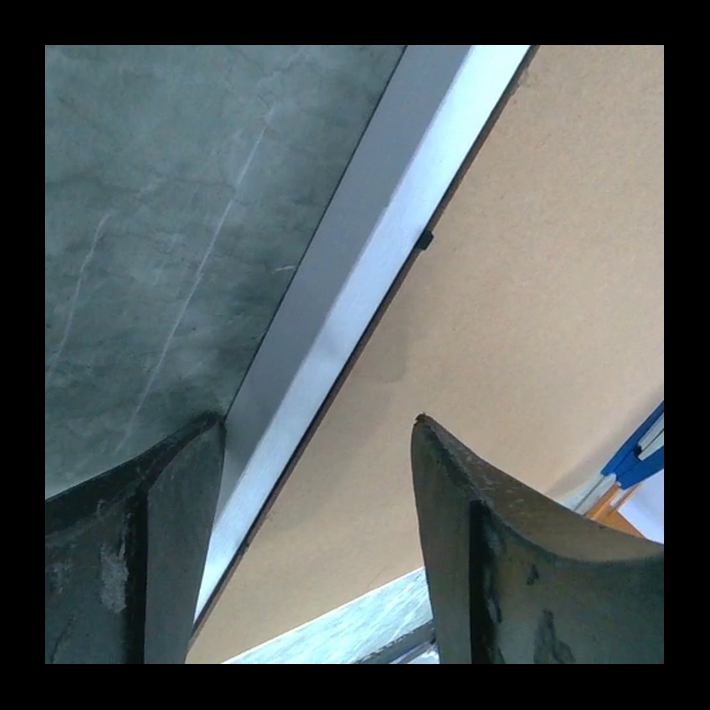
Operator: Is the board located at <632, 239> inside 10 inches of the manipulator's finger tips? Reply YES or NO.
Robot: YES.
